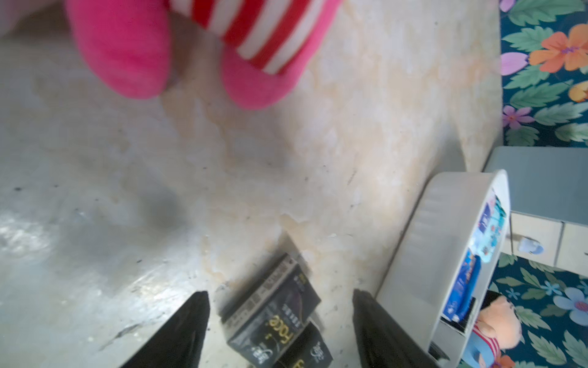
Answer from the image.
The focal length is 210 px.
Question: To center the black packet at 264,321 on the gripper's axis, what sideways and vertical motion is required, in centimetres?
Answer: 1.3 centimetres left, 4.4 centimetres down

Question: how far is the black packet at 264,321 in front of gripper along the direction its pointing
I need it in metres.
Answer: 0.018 metres

